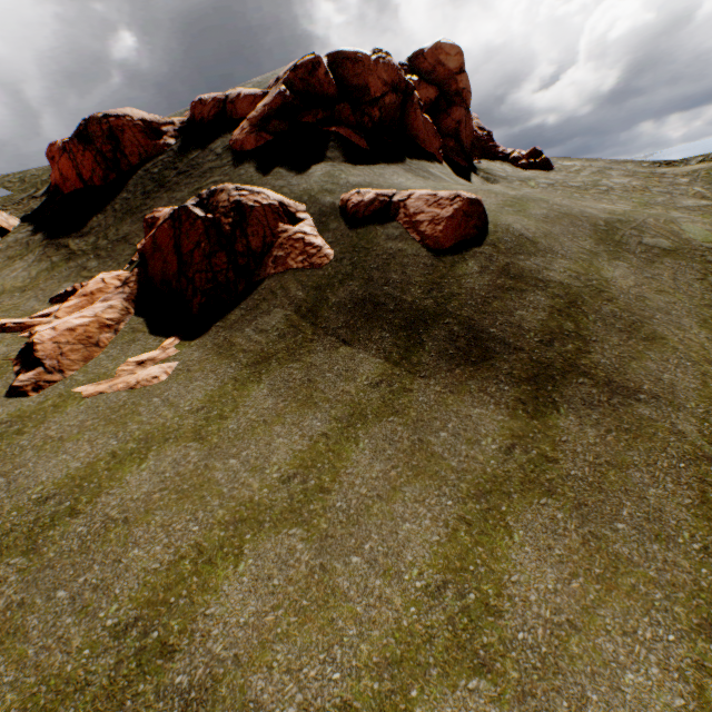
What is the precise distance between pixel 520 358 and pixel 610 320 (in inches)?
113

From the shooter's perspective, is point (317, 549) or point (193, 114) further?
point (193, 114)

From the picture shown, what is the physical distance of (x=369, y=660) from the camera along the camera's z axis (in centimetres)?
446

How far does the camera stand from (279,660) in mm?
4414

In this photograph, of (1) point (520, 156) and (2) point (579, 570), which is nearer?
(2) point (579, 570)

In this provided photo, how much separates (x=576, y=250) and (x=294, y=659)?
12.7 metres

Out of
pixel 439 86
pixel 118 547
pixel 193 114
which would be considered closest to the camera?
pixel 118 547

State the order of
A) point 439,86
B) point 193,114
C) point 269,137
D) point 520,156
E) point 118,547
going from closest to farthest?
point 118,547
point 269,137
point 193,114
point 439,86
point 520,156

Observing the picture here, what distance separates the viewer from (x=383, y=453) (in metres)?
7.14

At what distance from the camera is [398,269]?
10.7 meters

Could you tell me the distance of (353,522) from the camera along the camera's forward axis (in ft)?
19.7

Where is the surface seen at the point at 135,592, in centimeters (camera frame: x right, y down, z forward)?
(-321, 343, 517)

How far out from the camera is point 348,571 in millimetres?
5367

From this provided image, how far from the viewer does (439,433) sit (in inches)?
291

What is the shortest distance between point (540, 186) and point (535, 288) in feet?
56.7

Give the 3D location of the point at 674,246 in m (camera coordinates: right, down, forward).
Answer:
(11.25, -3.87, 12.56)

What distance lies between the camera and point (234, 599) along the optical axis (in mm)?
5039

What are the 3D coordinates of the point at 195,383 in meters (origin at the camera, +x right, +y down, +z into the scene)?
(-4.14, 0.70, 9.17)

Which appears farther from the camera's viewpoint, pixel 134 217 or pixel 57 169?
pixel 57 169

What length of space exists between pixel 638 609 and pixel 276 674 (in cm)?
492

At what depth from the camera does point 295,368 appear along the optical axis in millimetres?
9242

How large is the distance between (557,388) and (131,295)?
43.1 feet

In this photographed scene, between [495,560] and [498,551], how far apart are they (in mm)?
166
